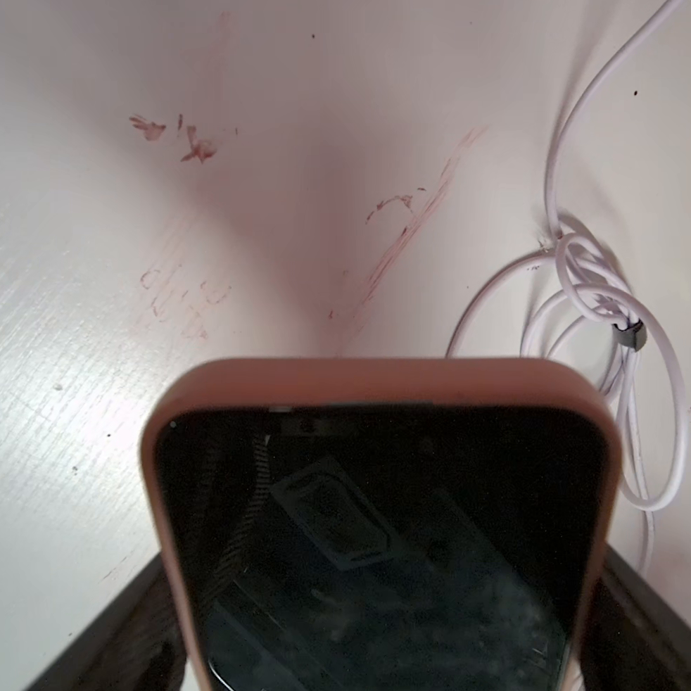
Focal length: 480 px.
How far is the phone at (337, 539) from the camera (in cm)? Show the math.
Actual span ≈ 7.7 cm
Opposite edges: (160, 539), (604, 539)
Apparent span = 604 - 160 = 444 px
Depth = focal length · actual span / apparent span = 480 · 7.7 / 444 = 8.3 cm
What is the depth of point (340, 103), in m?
0.170
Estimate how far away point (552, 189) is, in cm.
21.3
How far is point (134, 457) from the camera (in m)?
0.177
